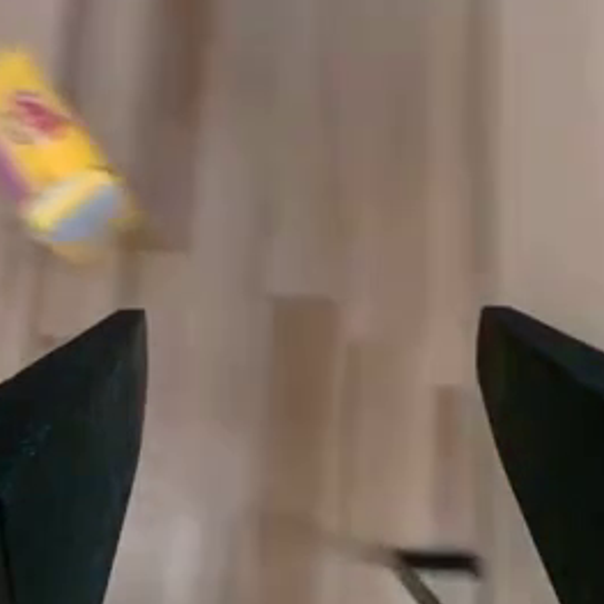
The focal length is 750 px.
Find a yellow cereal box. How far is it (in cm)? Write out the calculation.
Pixel: (19, 125)
Edges: (4, 182), (82, 125)
Size in pixels = √((82 − 4)² + (182 − 125)²) = 97 px
Physical size ≈ 3.8 cm
Distance from the camera = focal length × physical size / size in pixels = 750 × 3.8 / 97 = 29.4 cm
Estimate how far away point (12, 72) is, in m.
0.301
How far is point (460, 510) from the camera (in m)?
0.392
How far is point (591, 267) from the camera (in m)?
0.268
